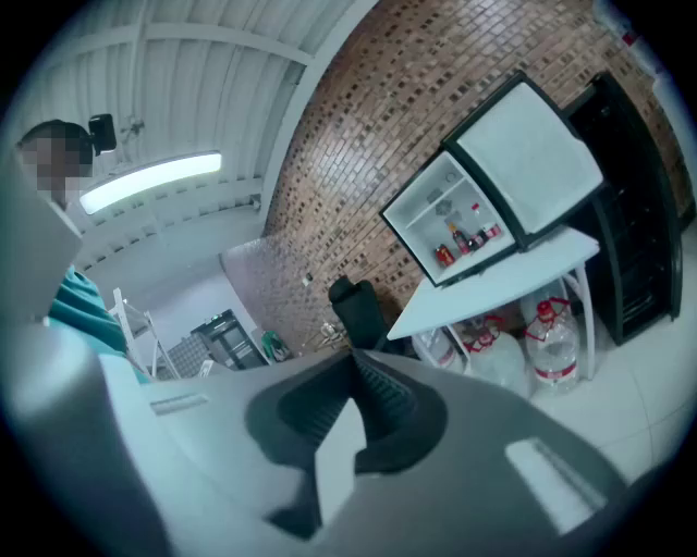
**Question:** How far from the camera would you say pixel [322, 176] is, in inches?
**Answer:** 47.0 in

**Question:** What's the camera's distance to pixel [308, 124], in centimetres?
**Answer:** 103.8 cm

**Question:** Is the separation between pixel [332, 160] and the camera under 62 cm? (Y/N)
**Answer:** N

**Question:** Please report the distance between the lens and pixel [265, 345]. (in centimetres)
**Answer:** 381.2 cm

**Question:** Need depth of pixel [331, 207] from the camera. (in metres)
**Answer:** 1.280 m

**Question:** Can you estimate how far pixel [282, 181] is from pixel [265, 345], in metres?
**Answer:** 3.969 m

